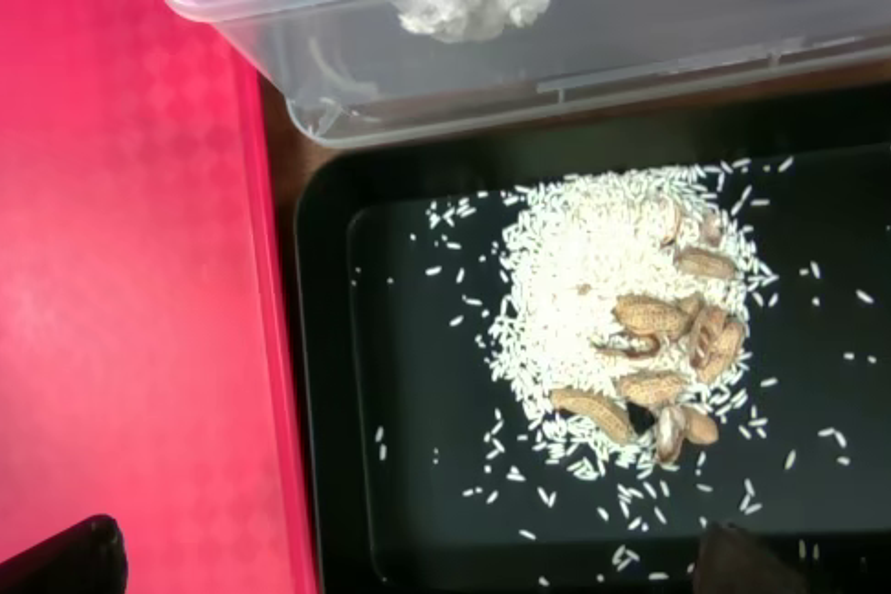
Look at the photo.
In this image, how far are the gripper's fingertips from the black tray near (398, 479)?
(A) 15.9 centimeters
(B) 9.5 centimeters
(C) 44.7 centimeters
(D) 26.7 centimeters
A
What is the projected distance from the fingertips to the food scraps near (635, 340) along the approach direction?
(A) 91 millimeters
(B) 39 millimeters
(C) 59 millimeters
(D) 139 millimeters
D
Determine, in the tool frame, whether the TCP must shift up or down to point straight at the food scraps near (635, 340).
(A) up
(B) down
B
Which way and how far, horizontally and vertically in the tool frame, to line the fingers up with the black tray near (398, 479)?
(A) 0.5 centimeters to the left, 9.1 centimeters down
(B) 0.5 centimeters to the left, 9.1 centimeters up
A
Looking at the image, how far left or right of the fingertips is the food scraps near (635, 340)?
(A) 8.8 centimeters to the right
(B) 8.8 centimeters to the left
A
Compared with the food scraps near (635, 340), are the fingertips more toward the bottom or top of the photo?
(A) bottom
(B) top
A
